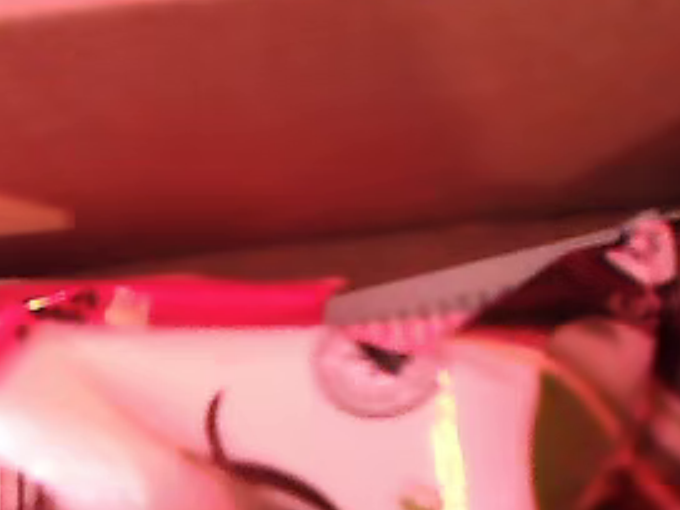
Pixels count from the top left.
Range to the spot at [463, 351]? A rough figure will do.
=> ~104 mm
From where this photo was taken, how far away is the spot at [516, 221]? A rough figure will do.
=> ~159 mm
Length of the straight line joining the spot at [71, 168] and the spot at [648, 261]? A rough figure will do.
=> ~67 mm
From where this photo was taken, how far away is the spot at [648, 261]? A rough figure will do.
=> ~114 mm
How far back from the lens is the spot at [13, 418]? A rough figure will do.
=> ~108 mm
